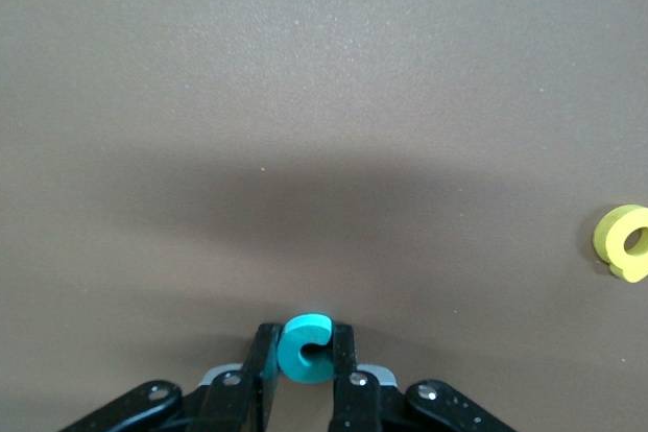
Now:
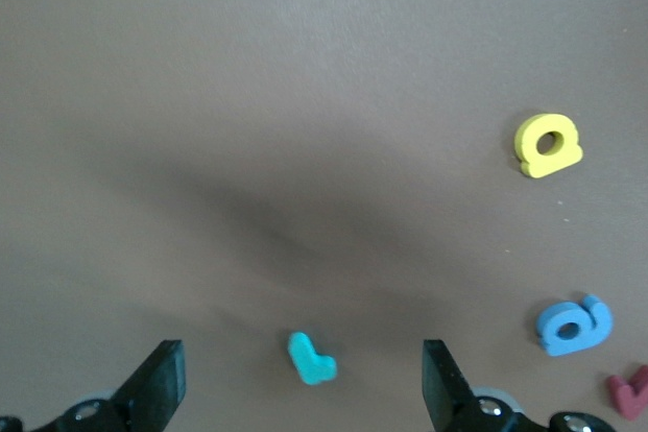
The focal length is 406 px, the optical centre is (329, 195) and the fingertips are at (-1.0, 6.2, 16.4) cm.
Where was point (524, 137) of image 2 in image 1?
[609, 233]
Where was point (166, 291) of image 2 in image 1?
out of view
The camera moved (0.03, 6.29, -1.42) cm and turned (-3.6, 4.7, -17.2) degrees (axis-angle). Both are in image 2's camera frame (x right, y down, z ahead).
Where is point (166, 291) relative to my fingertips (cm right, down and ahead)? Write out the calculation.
In image 1: out of view, so can't triangulate
Depth by eye ≈ 19.0 cm
Right of the camera = (x − centre x) × depth ÷ focal length = (166 − 329) × 19.0 ÷ 406 = -7.6 cm
Down from the camera = (y − centre y) × depth ÷ focal length = (291 − 195) × 19.0 ÷ 406 = 4.5 cm
Offset = (right, down, depth) − fingertips = (-7.6, 4.5, 19.0) − (-1.0, 6.2, 16.4) = (-6.6, -1.7, 2.6) cm
Between the fingers? no
